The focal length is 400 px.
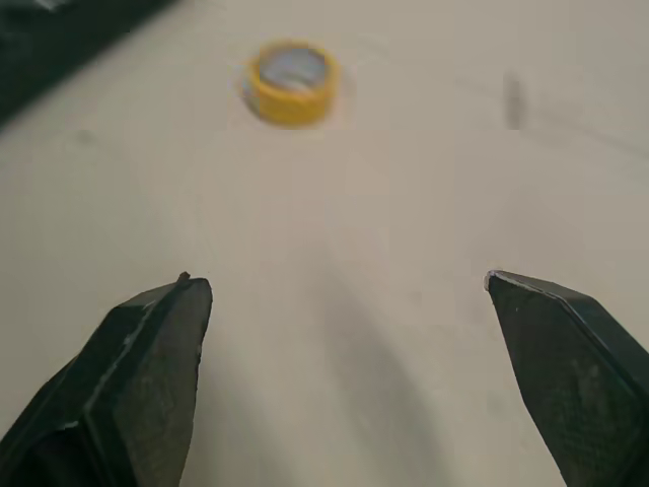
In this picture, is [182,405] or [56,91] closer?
[182,405]

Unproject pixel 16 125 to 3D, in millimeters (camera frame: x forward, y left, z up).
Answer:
(186, 146, 57)

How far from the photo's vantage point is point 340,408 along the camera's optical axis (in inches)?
5.25

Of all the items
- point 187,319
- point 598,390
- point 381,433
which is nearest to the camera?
point 598,390

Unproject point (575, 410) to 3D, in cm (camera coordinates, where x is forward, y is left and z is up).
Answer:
(6.7, -4.3, -2.8)

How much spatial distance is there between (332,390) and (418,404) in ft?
0.10

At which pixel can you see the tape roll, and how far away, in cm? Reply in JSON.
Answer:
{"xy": [292, 82], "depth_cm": 19.8}

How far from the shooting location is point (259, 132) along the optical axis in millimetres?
197

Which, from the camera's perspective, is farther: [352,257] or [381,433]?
[352,257]

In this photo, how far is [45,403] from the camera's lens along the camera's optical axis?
2.20 inches

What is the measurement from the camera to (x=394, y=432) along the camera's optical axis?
0.13 metres

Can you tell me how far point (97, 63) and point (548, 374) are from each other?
25.0 centimetres

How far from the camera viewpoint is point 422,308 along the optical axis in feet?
0.50

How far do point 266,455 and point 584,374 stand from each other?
9.2cm

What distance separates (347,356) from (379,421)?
24mm

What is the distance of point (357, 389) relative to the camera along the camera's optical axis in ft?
0.45

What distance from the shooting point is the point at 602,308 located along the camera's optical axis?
6.9cm

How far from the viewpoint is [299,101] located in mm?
194
